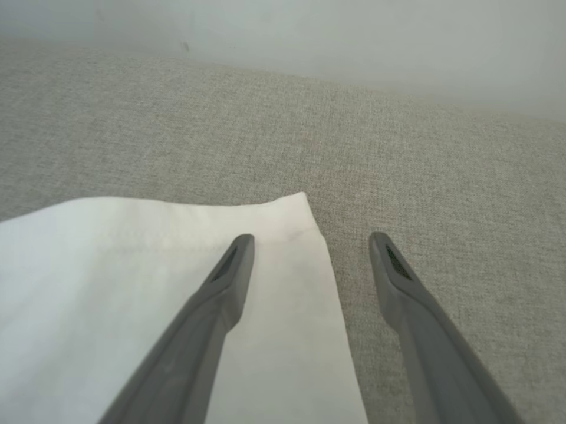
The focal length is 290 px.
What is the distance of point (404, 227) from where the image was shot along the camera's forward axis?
11.5 centimetres

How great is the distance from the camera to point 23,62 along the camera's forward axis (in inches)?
7.82

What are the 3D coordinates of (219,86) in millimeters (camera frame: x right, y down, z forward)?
(-35, -71, 174)

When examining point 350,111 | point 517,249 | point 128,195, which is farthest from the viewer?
point 350,111

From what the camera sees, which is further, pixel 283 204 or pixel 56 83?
pixel 56 83

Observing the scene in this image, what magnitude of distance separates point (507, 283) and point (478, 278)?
0.46 inches

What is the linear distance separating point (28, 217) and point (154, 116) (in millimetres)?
71

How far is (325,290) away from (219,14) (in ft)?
1.01

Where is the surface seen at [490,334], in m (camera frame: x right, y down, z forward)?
(0.073, 0.043, 0.090)

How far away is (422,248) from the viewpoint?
4.30 inches

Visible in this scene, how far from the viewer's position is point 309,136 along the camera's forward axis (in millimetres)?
147

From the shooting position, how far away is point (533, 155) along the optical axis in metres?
0.14

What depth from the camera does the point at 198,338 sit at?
2.77 inches

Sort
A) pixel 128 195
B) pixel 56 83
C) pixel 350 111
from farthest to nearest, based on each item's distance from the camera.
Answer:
pixel 56 83
pixel 350 111
pixel 128 195

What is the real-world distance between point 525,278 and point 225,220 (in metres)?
0.12

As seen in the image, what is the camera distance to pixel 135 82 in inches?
7.04

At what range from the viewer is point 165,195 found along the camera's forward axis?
130 millimetres

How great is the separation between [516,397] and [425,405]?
5.5 cm

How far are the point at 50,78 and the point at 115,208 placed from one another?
0.390 feet

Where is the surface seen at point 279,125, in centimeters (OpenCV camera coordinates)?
(-0.1, -4.4, 15.2)

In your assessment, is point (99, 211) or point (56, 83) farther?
point (56, 83)

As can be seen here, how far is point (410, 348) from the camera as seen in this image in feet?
0.22
